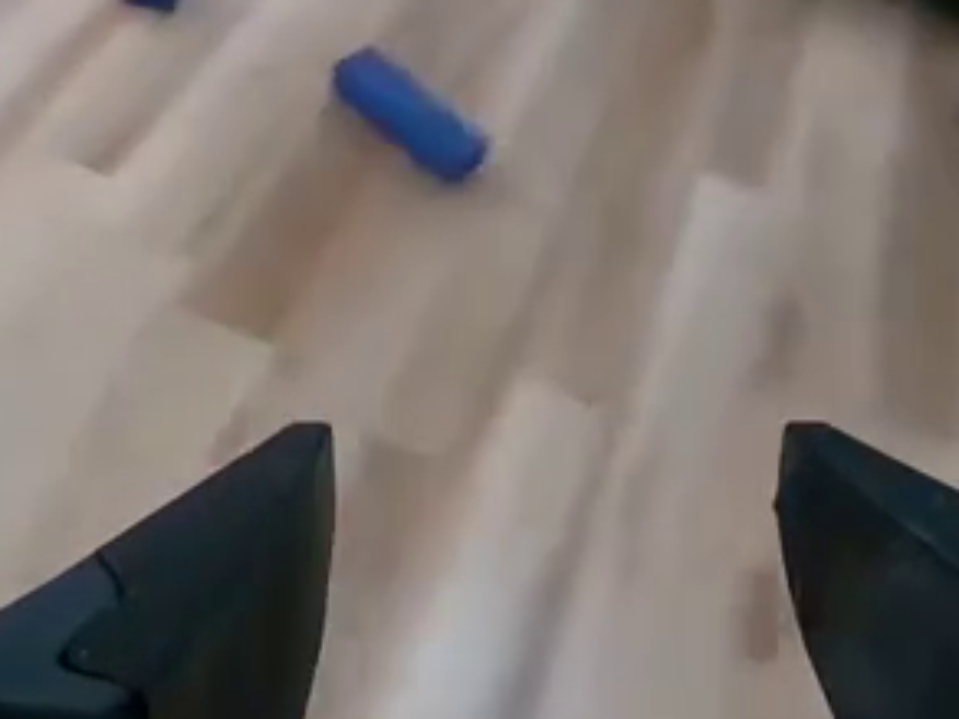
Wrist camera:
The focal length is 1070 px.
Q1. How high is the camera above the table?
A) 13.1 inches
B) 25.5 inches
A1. A) 13.1 inches

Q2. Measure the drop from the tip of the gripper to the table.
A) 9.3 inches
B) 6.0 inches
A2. A) 9.3 inches

